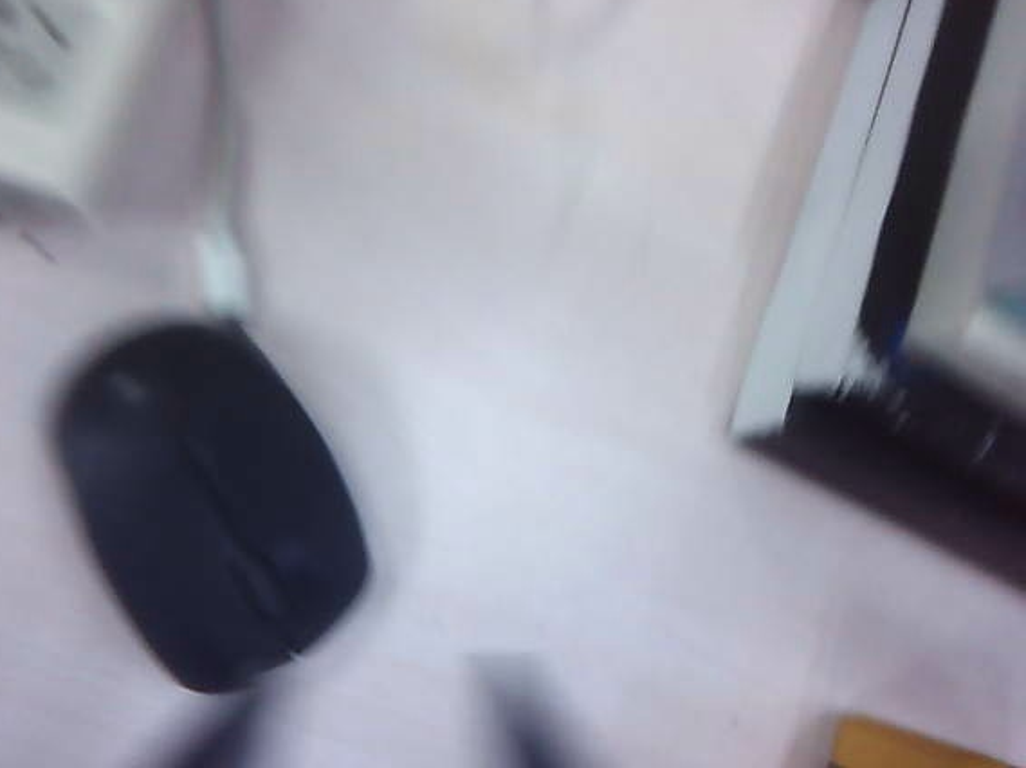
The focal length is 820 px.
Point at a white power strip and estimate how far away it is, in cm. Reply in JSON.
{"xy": [13, 54], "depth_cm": 20.4}
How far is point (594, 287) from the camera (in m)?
0.276
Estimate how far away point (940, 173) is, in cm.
26.1
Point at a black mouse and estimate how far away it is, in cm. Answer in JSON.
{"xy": [215, 502], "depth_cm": 20.0}
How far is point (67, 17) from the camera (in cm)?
21.0
